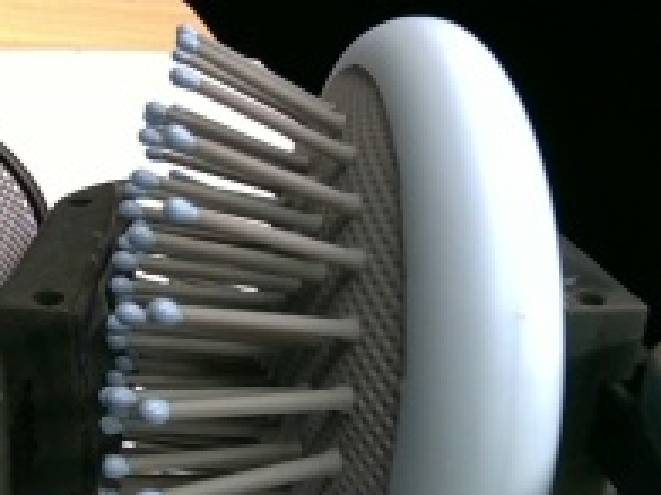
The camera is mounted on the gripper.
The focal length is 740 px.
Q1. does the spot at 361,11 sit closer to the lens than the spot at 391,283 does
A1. No

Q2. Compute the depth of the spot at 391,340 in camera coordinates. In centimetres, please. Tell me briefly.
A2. Looks like 8.0 centimeters.

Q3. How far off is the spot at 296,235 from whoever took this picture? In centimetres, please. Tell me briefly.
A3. 8.9 centimeters, roughly.

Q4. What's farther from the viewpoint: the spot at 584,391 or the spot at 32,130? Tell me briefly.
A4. Looks like the spot at 32,130.

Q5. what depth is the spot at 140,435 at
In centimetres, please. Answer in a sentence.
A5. It's 8.4 centimeters away.

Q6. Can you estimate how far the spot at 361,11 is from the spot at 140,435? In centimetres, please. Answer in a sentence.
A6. It's about 120.8 centimeters.

